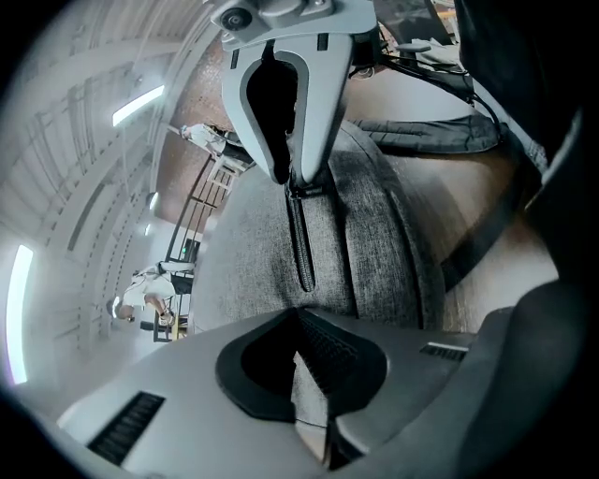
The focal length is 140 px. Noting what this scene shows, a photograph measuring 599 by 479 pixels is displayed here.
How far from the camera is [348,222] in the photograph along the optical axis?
0.11 meters

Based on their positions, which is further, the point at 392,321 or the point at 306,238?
the point at 306,238

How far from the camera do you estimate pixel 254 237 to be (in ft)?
0.45

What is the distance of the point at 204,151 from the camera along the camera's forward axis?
8.733 ft

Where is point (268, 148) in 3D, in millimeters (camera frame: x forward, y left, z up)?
(88, 20, 61)

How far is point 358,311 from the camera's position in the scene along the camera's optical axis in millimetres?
91

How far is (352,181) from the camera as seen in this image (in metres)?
0.12

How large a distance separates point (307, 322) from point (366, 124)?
0.33m

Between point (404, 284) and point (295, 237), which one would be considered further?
point (295, 237)

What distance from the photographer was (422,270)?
0.07m

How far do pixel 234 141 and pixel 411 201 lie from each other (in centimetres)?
274.2

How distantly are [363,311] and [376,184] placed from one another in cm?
10.6

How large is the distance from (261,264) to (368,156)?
0.490 ft

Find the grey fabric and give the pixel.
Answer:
[308,398]

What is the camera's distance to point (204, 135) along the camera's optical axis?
185.4 cm

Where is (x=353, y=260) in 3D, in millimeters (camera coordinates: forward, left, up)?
(101, -42, -18)

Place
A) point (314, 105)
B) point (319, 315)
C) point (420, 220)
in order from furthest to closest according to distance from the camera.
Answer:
point (420, 220) > point (319, 315) > point (314, 105)

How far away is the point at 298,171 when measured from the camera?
0.09m
